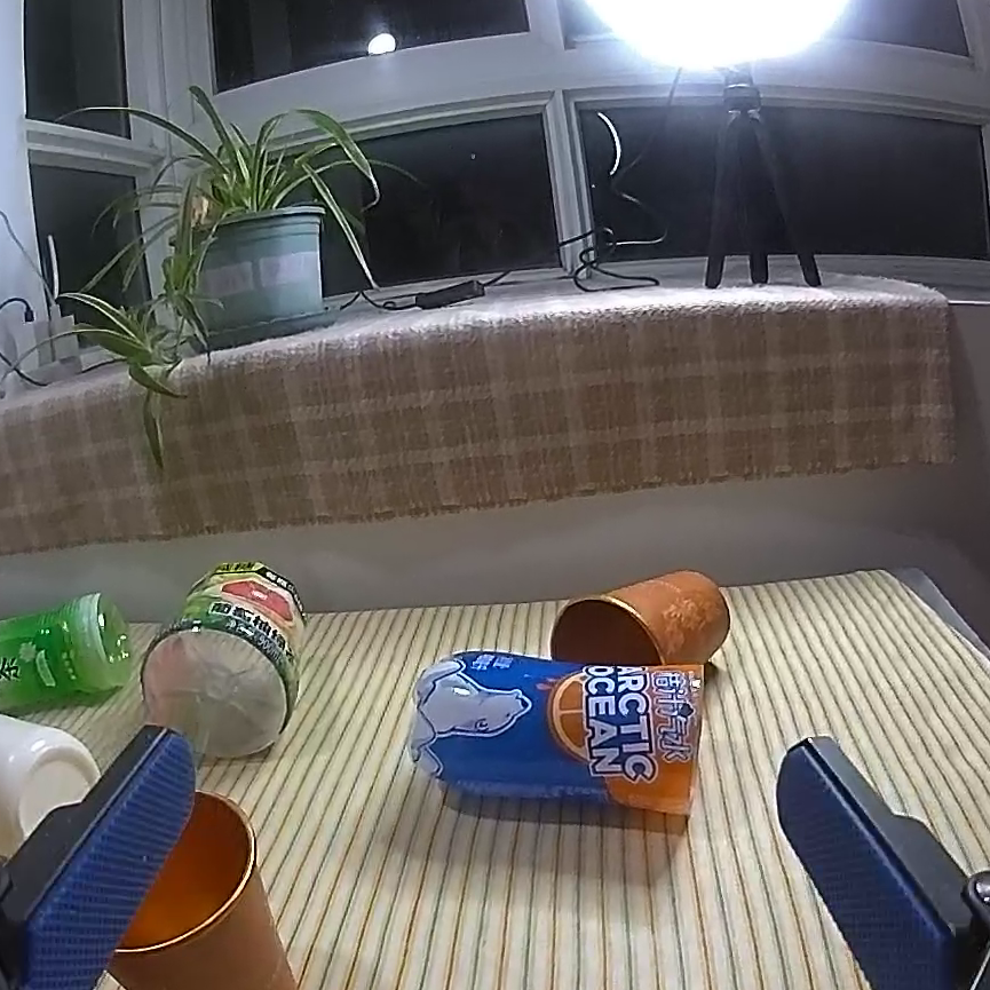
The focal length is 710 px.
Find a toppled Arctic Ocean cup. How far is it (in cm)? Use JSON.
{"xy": [555, 737], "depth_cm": 27.5}
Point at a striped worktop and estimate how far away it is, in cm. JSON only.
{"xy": [532, 988], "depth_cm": 21.1}
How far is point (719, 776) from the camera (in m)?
0.30
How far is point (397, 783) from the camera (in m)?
0.33
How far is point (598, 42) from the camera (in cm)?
99.5
